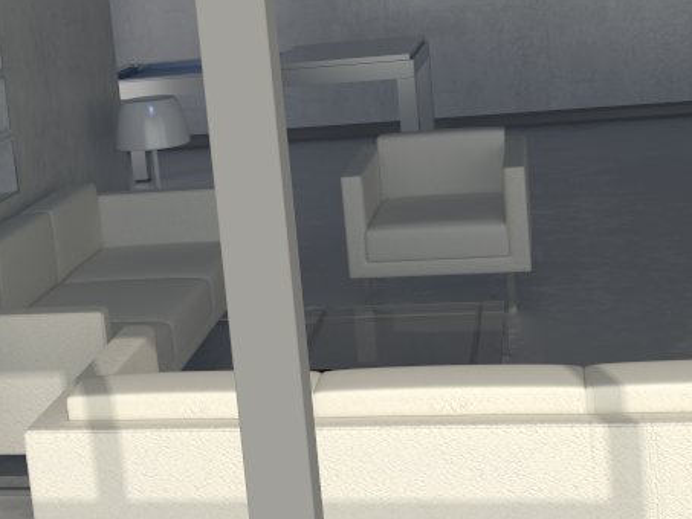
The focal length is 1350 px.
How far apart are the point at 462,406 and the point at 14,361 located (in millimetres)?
1634

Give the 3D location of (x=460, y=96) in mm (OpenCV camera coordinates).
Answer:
(854, -1220, 10212)

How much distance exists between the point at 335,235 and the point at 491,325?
8.14 feet

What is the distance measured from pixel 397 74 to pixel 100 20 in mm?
1970

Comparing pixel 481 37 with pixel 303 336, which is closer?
pixel 303 336

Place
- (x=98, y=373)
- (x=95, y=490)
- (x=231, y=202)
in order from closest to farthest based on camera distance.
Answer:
(x=231, y=202), (x=95, y=490), (x=98, y=373)

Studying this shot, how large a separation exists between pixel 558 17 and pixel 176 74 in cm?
303

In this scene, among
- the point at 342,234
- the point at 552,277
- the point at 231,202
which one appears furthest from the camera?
the point at 342,234

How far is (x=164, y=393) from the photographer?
3.02 meters

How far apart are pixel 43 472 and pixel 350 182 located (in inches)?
111

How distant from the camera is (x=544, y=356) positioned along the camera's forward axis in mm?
5106

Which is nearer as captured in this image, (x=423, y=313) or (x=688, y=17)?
(x=423, y=313)

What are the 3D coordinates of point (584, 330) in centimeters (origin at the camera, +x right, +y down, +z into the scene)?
(91, 27, 537)

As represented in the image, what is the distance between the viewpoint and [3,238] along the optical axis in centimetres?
474

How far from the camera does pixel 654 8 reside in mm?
9870

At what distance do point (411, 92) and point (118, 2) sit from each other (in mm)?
3473

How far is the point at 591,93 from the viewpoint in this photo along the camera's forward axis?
1008cm

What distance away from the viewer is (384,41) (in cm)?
868

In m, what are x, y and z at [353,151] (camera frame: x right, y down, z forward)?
(0.05, -0.78, 9.81)

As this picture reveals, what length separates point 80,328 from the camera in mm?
3954

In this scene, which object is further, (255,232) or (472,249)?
(472,249)

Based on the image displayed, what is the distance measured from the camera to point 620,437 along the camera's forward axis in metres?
2.83

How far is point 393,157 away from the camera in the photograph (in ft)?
20.4
